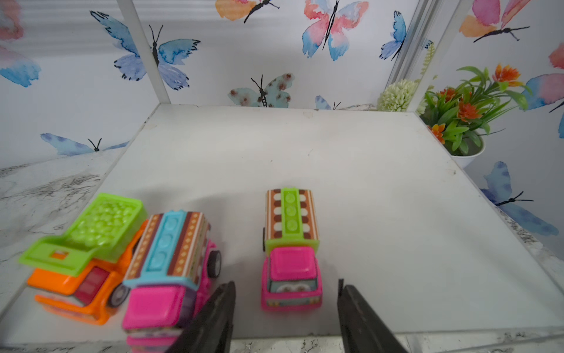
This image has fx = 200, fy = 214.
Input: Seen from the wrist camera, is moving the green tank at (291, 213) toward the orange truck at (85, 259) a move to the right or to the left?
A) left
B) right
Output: A) left
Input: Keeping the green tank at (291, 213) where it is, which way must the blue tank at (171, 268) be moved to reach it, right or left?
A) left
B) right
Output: B) right
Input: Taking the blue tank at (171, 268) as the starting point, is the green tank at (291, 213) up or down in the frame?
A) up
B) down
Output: A) up
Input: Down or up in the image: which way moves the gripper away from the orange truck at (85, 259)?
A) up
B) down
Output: B) down
